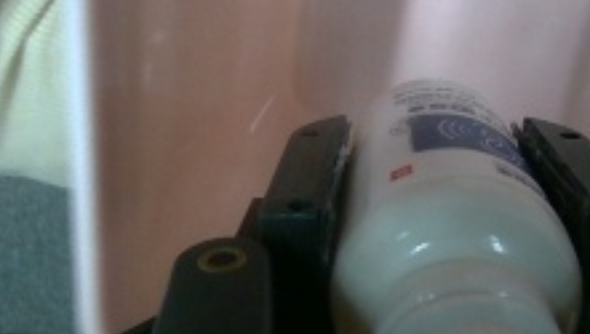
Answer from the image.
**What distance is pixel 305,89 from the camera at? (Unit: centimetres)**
20.0

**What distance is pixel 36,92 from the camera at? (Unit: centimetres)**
26.4

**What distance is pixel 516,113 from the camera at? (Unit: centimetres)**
18.9

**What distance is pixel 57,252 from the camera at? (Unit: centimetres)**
103.9

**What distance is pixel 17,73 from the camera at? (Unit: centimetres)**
26.0

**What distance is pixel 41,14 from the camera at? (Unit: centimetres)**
24.5

